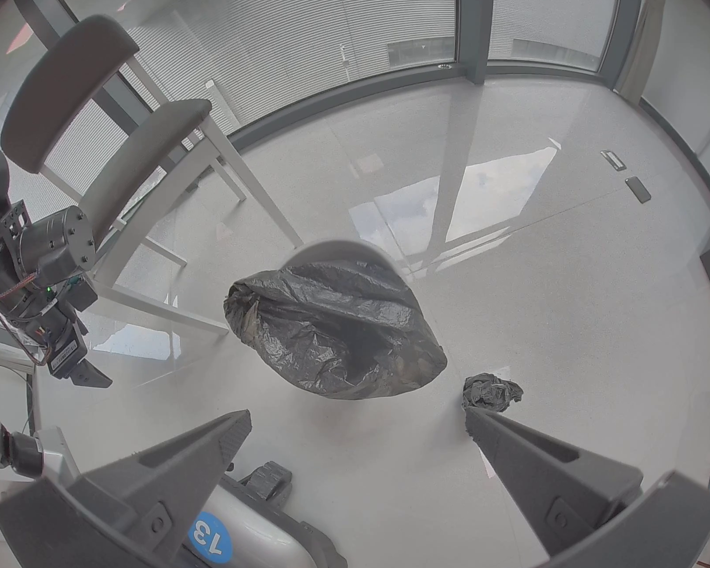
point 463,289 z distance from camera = 51.6 cm.
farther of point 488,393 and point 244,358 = Point 244,358.
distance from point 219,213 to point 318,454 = 88.0 cm.
